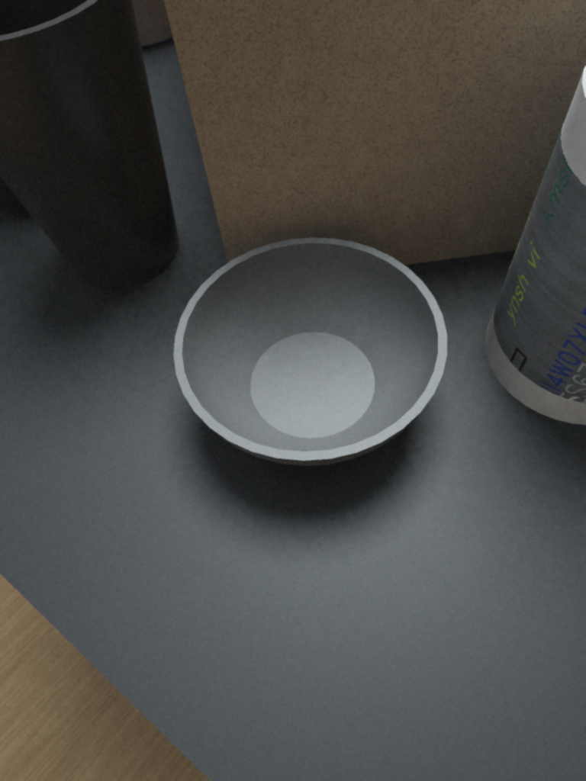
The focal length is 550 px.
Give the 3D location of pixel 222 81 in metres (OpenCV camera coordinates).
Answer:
(-0.022, -0.097, 0.173)

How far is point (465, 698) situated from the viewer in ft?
0.54

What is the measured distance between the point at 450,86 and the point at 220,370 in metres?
0.13

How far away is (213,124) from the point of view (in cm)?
18.5

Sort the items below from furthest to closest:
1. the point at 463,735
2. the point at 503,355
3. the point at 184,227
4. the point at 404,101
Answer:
the point at 184,227, the point at 503,355, the point at 404,101, the point at 463,735

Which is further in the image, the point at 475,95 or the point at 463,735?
the point at 475,95

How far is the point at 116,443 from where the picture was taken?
217 mm

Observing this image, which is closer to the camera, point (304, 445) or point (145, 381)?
point (304, 445)

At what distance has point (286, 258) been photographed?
0.722 ft

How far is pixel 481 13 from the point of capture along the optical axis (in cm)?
16.5

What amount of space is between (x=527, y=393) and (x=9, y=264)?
0.24 metres

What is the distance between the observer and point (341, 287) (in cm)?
22.5

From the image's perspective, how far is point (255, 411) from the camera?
214mm

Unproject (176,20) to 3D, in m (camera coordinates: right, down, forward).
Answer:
(-0.033, -0.105, 0.157)

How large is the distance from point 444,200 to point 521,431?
0.10 meters

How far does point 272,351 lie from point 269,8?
0.384ft

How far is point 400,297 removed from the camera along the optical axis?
0.21 m
